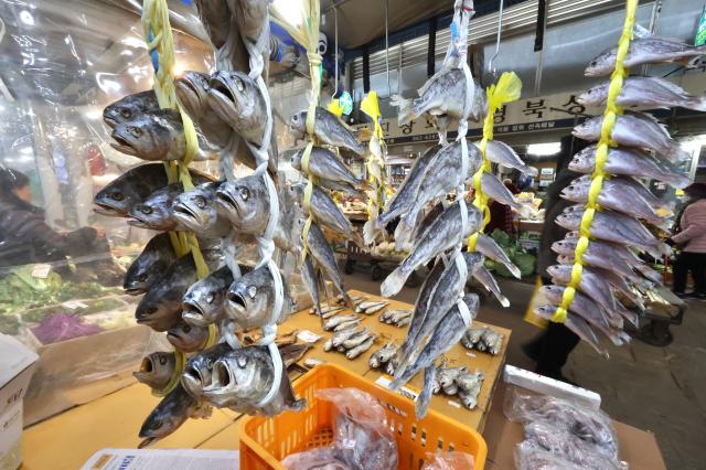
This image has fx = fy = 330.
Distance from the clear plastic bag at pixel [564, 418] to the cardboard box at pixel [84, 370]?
Around 109.9 centimeters, point to point.
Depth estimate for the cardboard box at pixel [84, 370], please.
The camera is 79.2 centimeters from the cardboard box at pixel [84, 370].
